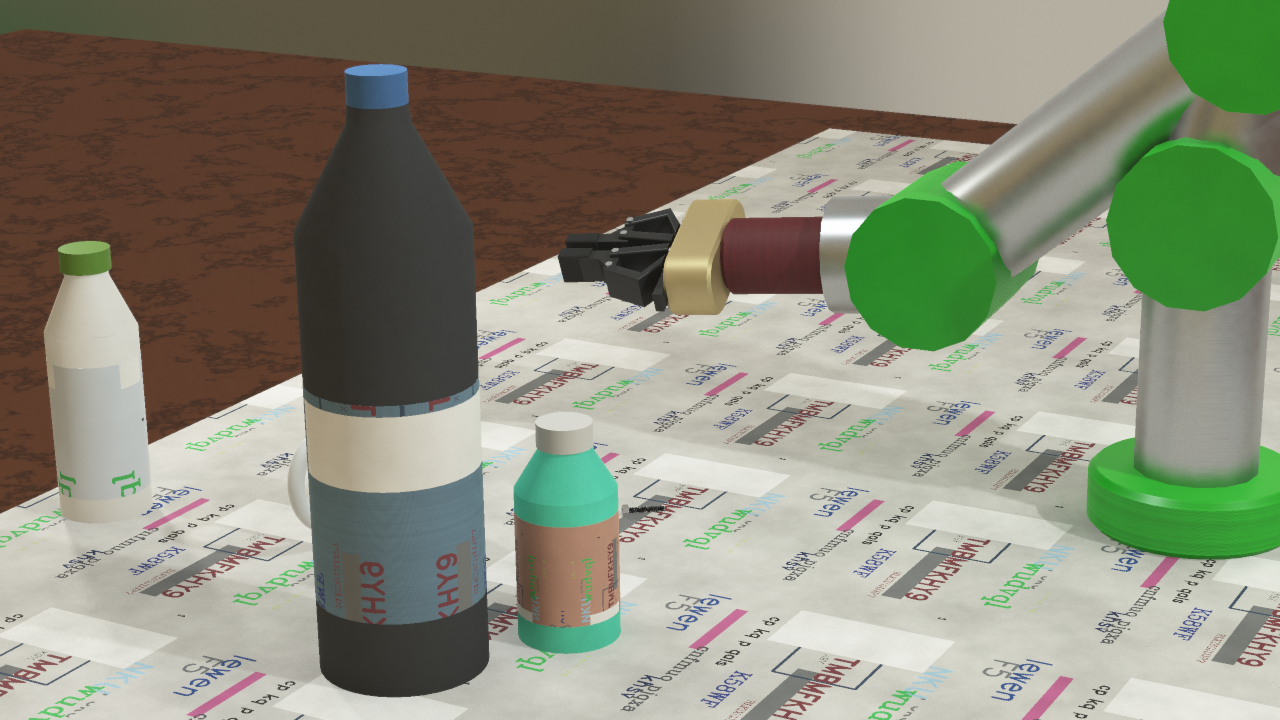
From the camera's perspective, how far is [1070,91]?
1.377 metres

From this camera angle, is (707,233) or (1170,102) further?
(707,233)

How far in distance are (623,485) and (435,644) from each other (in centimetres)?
30.6

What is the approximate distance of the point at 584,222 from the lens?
505.9cm

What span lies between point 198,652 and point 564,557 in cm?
20.2

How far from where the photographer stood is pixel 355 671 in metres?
1.216

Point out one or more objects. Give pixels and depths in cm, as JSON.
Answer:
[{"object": "bottle", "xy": [567, 541], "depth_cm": 124.1}]

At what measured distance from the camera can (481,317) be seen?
1842 mm

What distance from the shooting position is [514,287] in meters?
1.919

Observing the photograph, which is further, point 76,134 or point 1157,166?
point 76,134

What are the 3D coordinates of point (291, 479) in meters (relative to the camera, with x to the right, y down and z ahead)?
(-0.196, 0.067, 1.355)

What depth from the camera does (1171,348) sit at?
1362 millimetres

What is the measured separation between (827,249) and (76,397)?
456mm

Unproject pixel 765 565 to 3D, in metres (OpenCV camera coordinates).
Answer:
(0.071, 0.117, 1.370)

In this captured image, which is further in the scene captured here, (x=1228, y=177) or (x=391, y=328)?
(x=1228, y=177)

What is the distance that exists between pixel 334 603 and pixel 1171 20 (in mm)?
540

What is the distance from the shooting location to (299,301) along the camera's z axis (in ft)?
3.874

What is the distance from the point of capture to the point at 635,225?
5.084 feet
